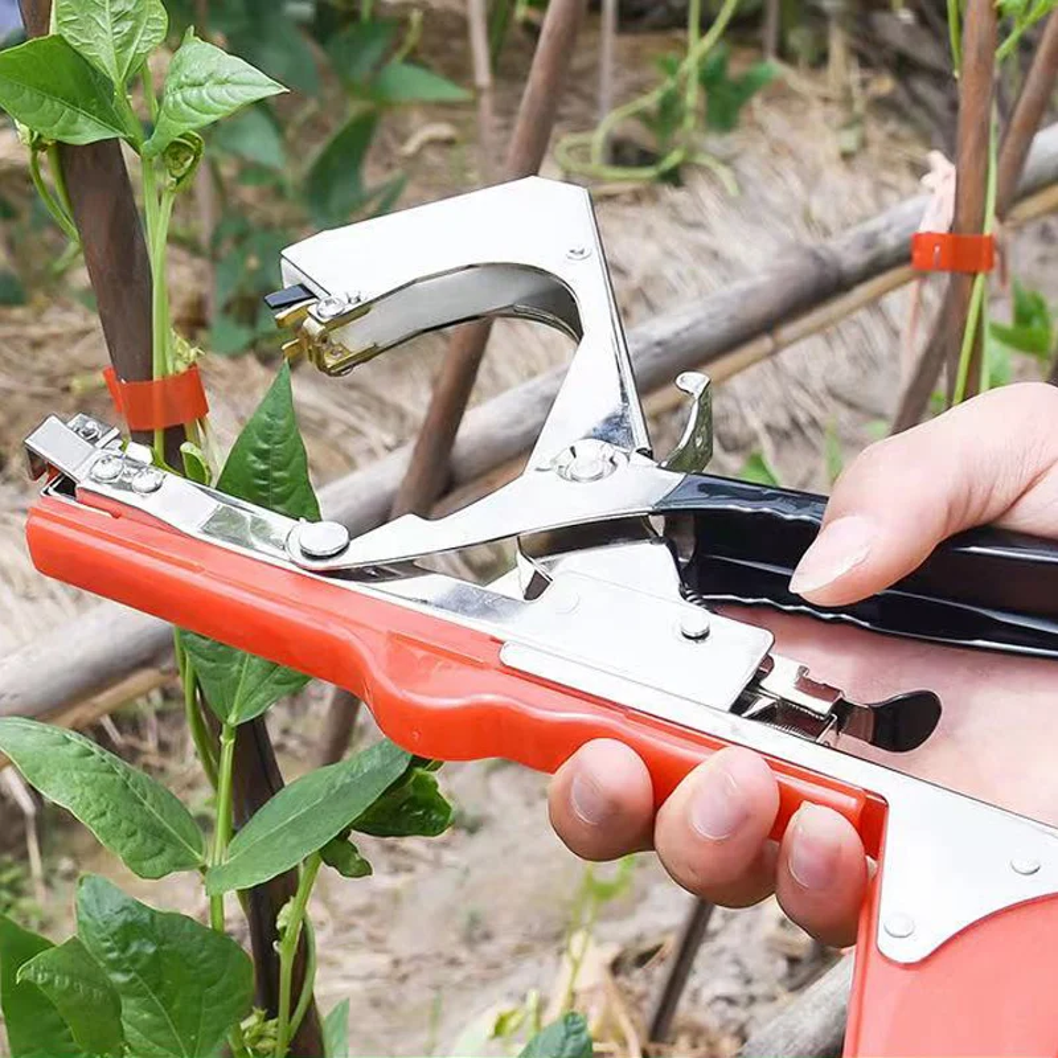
[INFO] farthest of the metal pivot screw at [587, 460] and the plant stem at [979, 279]: the plant stem
[INFO] direct distance the orange plant tie at [159, 400]–the plant stem at [979, 279]: 23cm
[INFO] distance between the metal pivot screw at [587, 460] and the metal trigger lever at [836, 710]: 8cm
[INFO] point [950, 844] to the broad green leaf at [274, 489] straight line: 14cm
[INFO] distance from point [167, 812] to point [140, 556]: 5cm
[INFO] measured depth of the broad green leaf at [274, 489]: 41cm
